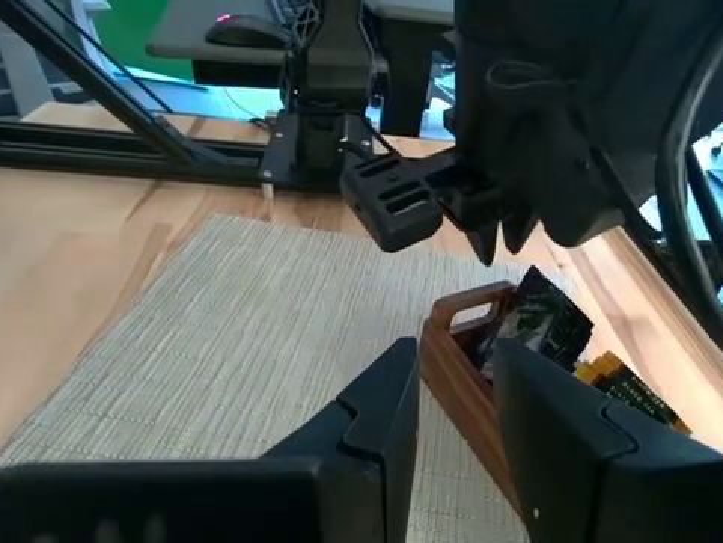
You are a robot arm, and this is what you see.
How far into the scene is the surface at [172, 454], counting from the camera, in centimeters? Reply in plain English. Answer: The distance from the camera to the surface at [172, 454] is 29.7cm.
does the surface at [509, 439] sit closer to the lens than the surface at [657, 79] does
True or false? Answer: True
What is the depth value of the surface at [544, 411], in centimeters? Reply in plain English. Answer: The estimated depth of the surface at [544, 411] from the camera is 7.2cm.
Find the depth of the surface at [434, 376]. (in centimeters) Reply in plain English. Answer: The surface at [434, 376] sits 34.0cm from the camera.
